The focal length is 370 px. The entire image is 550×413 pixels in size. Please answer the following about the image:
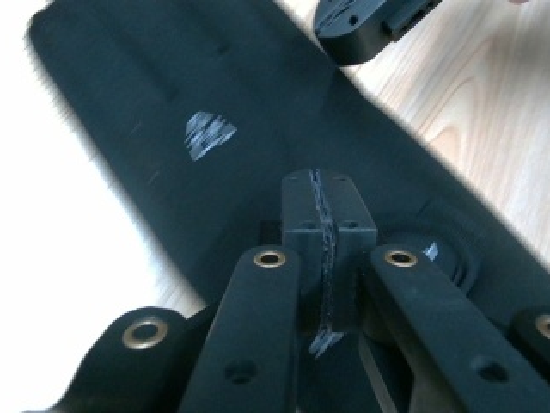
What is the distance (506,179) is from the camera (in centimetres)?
17.4

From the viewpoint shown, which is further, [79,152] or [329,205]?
[79,152]

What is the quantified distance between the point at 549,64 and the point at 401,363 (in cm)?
23.5

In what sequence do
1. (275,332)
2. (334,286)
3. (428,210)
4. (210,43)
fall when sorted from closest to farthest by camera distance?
1. (275,332)
2. (334,286)
3. (428,210)
4. (210,43)

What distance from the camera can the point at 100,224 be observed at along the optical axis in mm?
136

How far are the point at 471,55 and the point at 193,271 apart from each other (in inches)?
7.65

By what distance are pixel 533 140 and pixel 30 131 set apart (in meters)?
0.233

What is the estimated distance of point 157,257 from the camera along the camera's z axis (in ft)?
0.442

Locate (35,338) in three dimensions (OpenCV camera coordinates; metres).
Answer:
(-0.075, 0.041, 0.119)

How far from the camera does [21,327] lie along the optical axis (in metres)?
0.119

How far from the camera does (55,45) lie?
0.523 feet

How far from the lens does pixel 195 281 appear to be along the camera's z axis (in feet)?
0.407

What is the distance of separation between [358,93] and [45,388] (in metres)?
0.167

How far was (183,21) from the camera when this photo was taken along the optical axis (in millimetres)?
176

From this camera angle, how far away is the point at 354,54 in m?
0.125

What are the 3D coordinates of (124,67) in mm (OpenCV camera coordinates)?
(-59, -55, 149)

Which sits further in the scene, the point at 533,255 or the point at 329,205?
the point at 533,255
